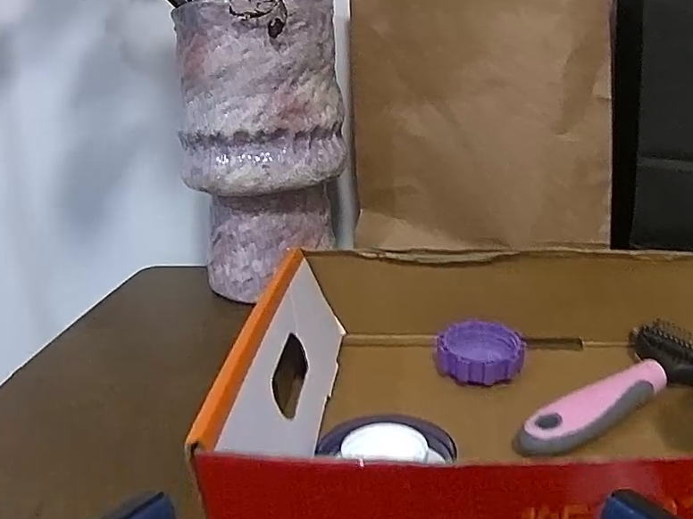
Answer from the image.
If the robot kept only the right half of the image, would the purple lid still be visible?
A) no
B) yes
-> B
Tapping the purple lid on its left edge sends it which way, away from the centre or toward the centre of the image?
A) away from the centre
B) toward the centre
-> A
